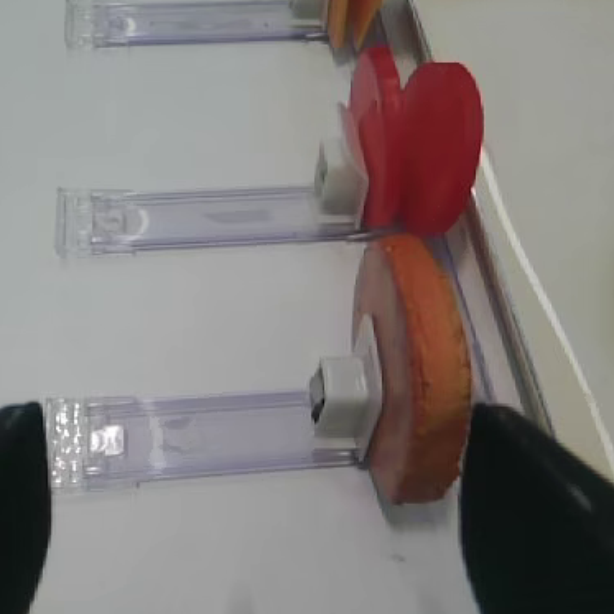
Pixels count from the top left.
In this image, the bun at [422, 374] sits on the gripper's right.
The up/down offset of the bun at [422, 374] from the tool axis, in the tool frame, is 5.8 cm down.
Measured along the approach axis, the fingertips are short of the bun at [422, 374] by 11.6 cm.
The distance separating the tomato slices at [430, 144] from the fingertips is 24.2 cm.
